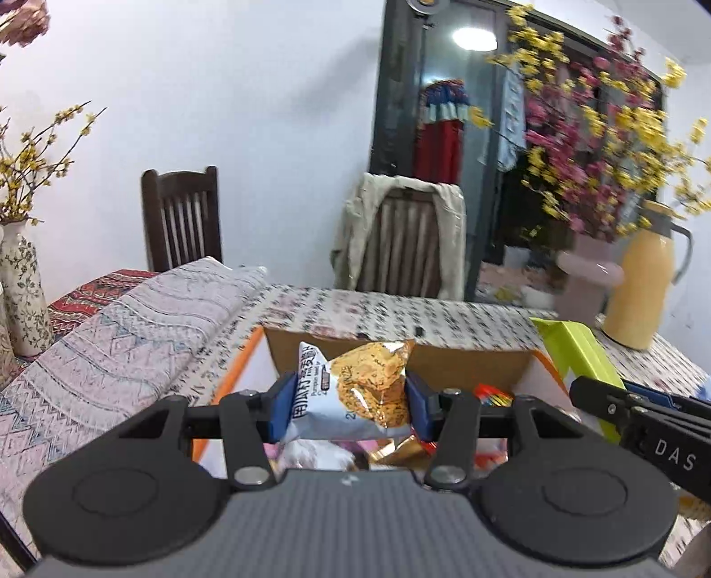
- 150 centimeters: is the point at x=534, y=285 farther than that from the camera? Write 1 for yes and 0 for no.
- 1
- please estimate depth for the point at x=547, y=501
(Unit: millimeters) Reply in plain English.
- The point at x=547, y=501 appears at a camera distance of 45 millimeters.
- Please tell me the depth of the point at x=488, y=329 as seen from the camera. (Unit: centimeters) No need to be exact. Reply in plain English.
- Measured from the camera, the point at x=488, y=329 is 58 centimeters away.
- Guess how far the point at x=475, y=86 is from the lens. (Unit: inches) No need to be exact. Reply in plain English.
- The point at x=475, y=86 appears at a camera distance of 73 inches.
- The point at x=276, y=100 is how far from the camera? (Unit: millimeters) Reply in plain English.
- The point at x=276, y=100 has a depth from the camera of 1618 millimeters.
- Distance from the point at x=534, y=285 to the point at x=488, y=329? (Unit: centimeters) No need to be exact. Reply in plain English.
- Measured point to point, the point at x=488, y=329 and the point at x=534, y=285 are 311 centimeters apart.
